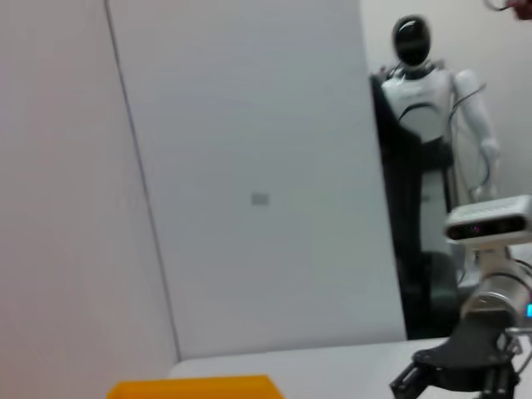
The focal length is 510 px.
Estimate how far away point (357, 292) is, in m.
0.839
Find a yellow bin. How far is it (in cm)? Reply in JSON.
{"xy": [253, 386], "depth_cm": 53.2}
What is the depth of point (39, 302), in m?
0.595
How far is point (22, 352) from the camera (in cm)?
56.0
